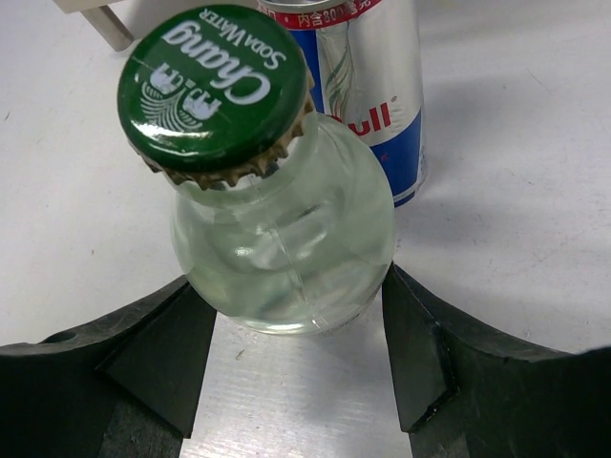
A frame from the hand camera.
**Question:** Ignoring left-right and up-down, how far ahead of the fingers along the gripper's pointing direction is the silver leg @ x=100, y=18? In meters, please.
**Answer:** 0.291

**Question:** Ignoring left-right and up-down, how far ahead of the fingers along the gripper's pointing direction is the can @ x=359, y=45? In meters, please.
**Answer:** 0.041

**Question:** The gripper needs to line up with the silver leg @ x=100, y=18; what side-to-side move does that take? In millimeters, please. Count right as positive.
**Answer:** -197

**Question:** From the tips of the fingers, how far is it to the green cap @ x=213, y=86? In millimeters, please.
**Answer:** 94

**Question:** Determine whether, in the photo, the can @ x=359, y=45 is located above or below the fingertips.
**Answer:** above

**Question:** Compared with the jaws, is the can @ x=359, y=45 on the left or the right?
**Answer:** right

